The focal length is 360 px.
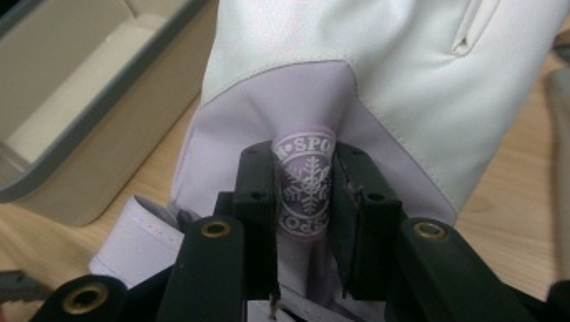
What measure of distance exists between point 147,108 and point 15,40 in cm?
18.5

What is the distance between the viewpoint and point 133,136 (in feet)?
0.975

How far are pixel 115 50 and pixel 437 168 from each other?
1.369ft

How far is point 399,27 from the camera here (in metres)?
0.095

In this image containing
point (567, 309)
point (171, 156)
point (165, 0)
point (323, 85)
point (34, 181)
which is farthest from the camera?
point (165, 0)

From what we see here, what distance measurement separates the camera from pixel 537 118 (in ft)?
0.915

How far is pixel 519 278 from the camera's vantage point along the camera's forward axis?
22.8cm

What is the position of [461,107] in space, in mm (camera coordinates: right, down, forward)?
(50, -16, 106)

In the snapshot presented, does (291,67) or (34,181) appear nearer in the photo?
(291,67)

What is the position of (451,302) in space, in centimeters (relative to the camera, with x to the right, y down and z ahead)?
(2.4, 2.0, 5.3)

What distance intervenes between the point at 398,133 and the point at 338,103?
0.023m

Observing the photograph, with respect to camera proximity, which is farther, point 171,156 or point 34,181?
point 171,156

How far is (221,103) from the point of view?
0.328 feet

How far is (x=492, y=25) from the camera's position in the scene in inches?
3.97

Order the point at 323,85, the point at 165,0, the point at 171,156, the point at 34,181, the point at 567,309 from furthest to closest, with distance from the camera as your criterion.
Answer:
the point at 165,0 > the point at 171,156 > the point at 34,181 > the point at 323,85 > the point at 567,309

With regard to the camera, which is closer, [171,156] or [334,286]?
[334,286]

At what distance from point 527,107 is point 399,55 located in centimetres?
24.3

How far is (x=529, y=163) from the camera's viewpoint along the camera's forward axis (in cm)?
26.2

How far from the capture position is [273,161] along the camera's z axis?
9.0 cm

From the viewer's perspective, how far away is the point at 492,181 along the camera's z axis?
0.856 feet

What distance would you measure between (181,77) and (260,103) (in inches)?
9.86

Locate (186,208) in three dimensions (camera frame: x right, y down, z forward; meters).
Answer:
(-0.034, 0.016, 0.123)

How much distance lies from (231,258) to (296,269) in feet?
0.131
